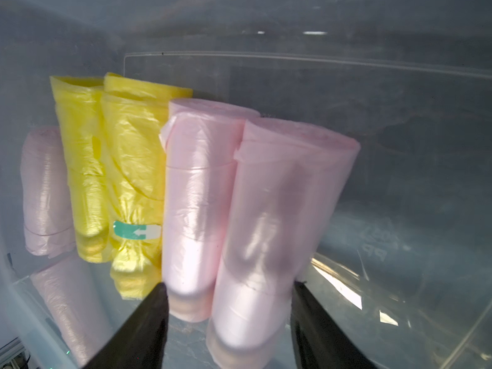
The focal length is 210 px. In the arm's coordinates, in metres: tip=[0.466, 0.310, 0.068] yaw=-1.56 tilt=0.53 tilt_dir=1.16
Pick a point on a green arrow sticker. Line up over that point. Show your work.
Green arrow sticker: at (127, 231)
Going straight down, the gripper lands at: (232, 290)
Error right in the image ≈ -0.069 m
Error up in the image ≈ 0.013 m
Image right, in the arm's axes = (cos(yaw), sin(yaw)) = (cos(-1.56), sin(-1.56)) = (0.011, -1.000)
Image up, in the arm's axes = (-sin(yaw), cos(yaw)) = (1.000, 0.011)
Move = error right * image right + error up * image up = -0.069 * (0.011, -1.000) + 0.013 * (1.000, 0.011) = (0.012, 0.069) m
New position = tip + move = (0.466, 0.310) + (0.012, 0.069) = (0.478, 0.379) m
Distance to move = sqrt(0.012^2 + 0.069^2) = 0.070 m
Already lined up (within 0.02 m)? 0.070 >= 0.02, so no
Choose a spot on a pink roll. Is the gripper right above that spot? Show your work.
Pink roll: at (282, 210)
Going straight down, the gripper lands at: (232, 290)
Error right in the image ≈ 0.020 m
Error up in the image ≈ 0.042 m
Image right, in the arm's axes = (cos(yaw), sin(yaw)) = (cos(-1.56), sin(-1.56)) = (0.011, -1.000)
Image up, in the arm's axes = (-sin(yaw), cos(yaw)) = (1.000, 0.011)
Move = error right * image right + error up * image up = 0.020 * (0.011, -1.000) + 0.042 * (1.000, 0.011) = (0.042, -0.020) m
New position = tip + move = (0.466, 0.310) + (0.042, -0.020) = (0.508, 0.290) m
Distance to move = sqrt(0.042^2 + (-0.020)^2) = 0.047 m
Lined up (within 0.02 m)? 0.047 >= 0.02, so no
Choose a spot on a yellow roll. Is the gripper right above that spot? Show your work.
Yellow roll: at (77, 92)
Going straight down, the gripper lands at: (232, 290)
Error right in the image ≈ -0.101 m
Error up in the image ≈ 0.087 m
Image right, in the arm's axes = (cos(yaw), sin(yaw)) = (cos(-1.56), sin(-1.56)) = (0.011, -1.000)
Image up, in the arm's axes = (-sin(yaw), cos(yaw)) = (1.000, 0.011)
Move = error right * image right + error up * image up = -0.101 * (0.011, -1.000) + 0.087 * (1.000, 0.011) = (0.086, 0.102) m
New position = tip + move = (0.466, 0.310) + (0.086, 0.102) = (0.552, 0.412) m
Distance to move = sqrt(0.086^2 + 0.102^2) = 0.133 m
Lined up (within 0.02 m)? 0.133 >= 0.02, so no
